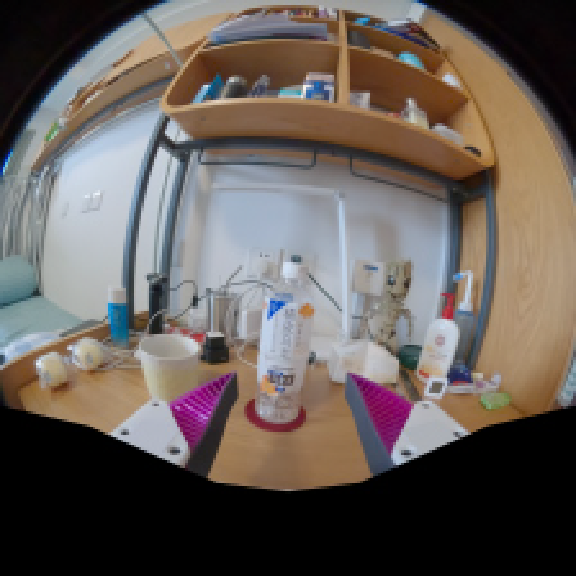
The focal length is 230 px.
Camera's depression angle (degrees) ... 7
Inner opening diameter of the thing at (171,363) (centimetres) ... 8
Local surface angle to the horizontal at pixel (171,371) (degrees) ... 84
